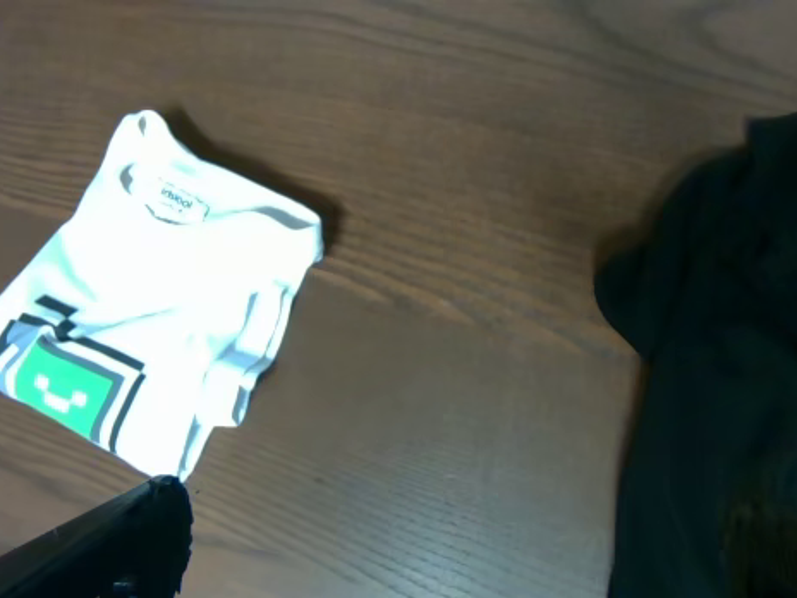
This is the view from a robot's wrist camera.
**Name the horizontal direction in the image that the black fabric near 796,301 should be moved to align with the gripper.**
left

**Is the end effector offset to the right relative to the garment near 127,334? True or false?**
true

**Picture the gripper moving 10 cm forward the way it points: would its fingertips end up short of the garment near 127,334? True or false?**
true

